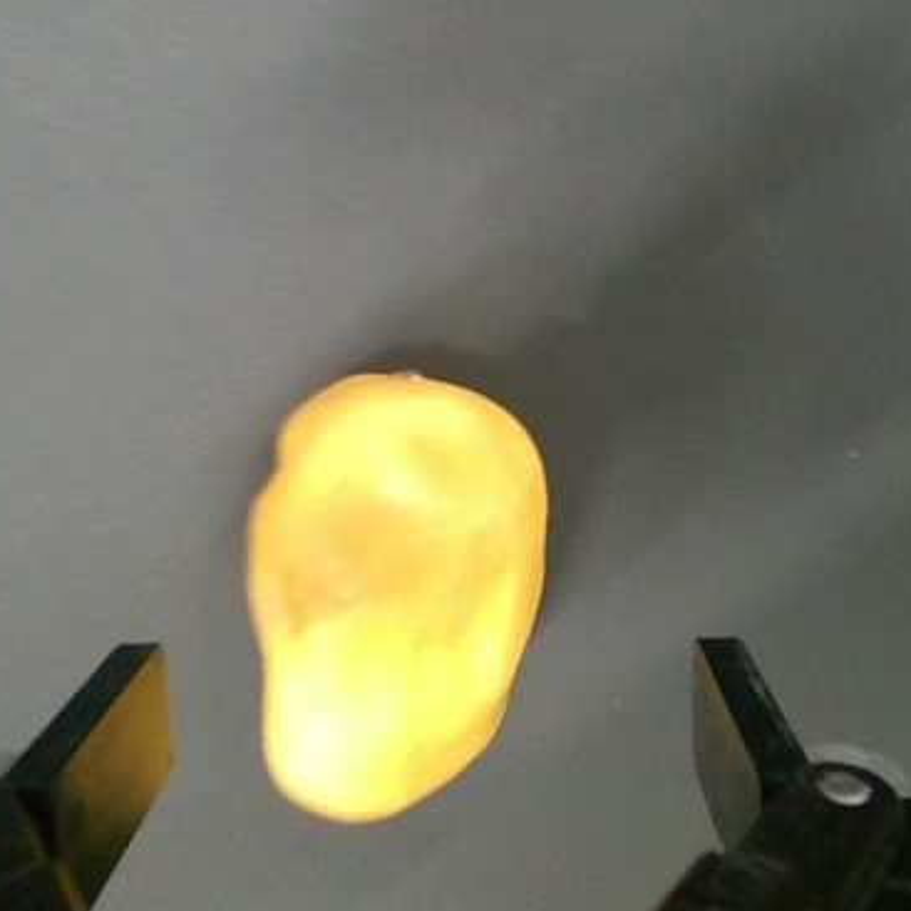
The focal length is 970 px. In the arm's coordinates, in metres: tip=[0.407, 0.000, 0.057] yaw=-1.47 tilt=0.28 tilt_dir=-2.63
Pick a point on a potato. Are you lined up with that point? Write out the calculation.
Potato: pixel (403, 592)
Spot straight below the gripper: (428, 645)
Offset right in the image: about -0.004 m
Offset up in the image: about 0.010 m
Image right, in the arm's axes = (cos(yaw), sin(yaw)) = (cos(-1.47), sin(-1.47)) = (0.101, -0.995)
Image up, in the arm's axes = (-sin(yaw), cos(yaw)) = (0.995, 0.101)
Move = offset right * image right + offset up * image up = -0.004 * (0.101, -0.995) + 0.010 * (0.995, 0.101) = (0.010, 0.005) m
New position = tip + move = (0.407, 0.000) + (0.010, 0.005) = (0.417, 0.005) m
Length of the move = sqrt(0.010^2 + 0.005^2) = 0.011 m
Lined up (within 0.02 m)? 0.011 < 0.02, so yes
